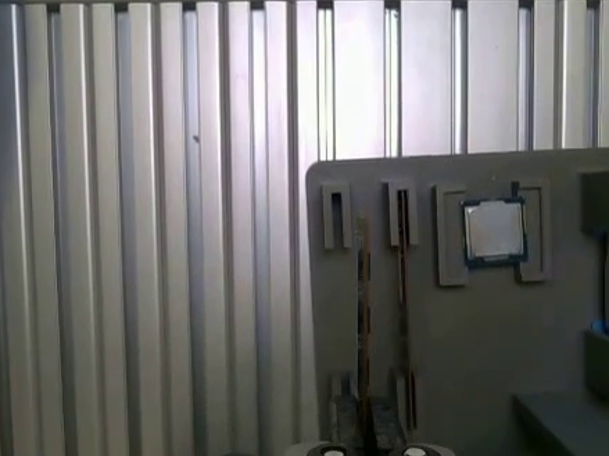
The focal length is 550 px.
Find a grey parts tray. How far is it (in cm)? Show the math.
Location: (494, 330)
Edge pixels: (481, 154), (495, 452)
Size in pixels = √((495 - 481)² + (452 - 154)²) = 298 px
Real size ≈ 17.6 cm
Depth = focal length × real size / size in pixels = 550 × 17.6 / 298 = 32.5 cm
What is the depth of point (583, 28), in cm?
31.7
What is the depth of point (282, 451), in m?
0.330
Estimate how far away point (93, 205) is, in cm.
32.2
